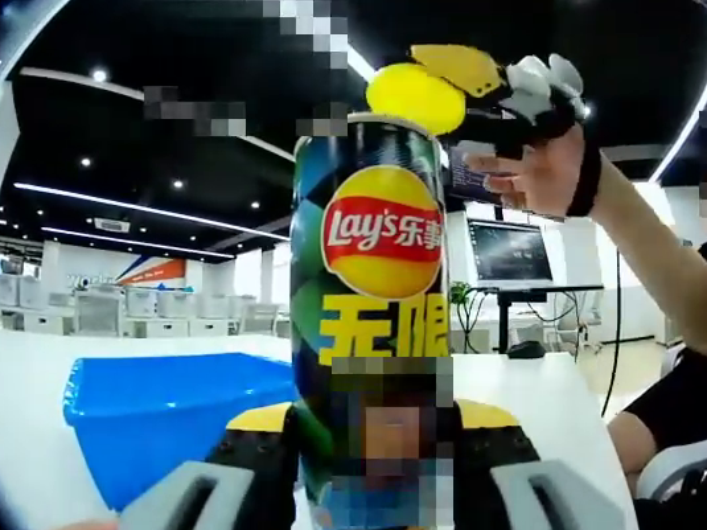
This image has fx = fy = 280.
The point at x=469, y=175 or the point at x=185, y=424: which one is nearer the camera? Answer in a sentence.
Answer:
Depth-wise, of the point at x=469, y=175 and the point at x=185, y=424, the nearer is the point at x=185, y=424.
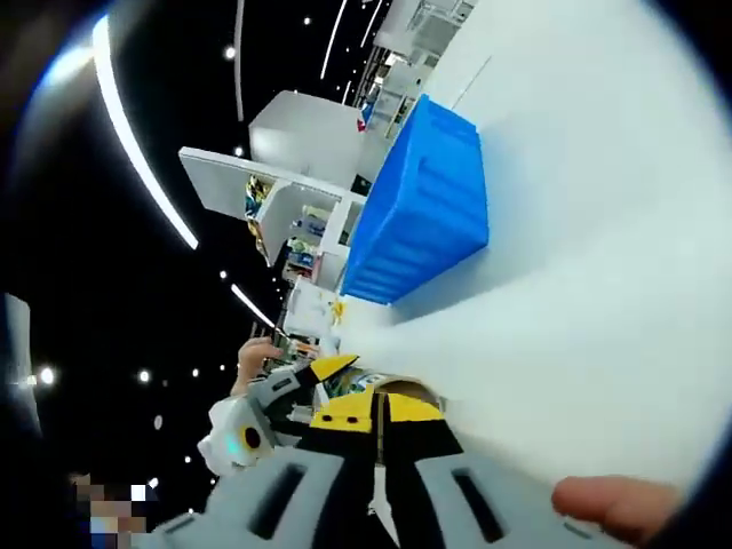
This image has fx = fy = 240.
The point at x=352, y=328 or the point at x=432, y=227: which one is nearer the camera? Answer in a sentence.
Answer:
Depth-wise, of the point at x=352, y=328 and the point at x=432, y=227, the nearer is the point at x=432, y=227.
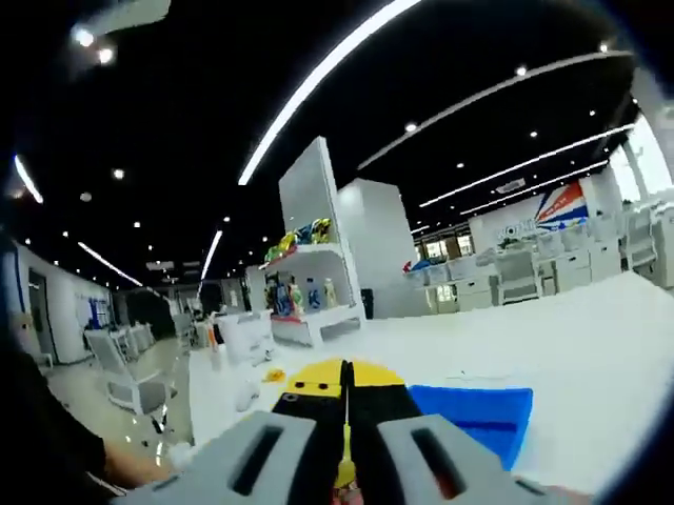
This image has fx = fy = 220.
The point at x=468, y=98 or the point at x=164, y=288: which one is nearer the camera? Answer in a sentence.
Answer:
Depth-wise, of the point at x=468, y=98 and the point at x=164, y=288, the nearer is the point at x=468, y=98.
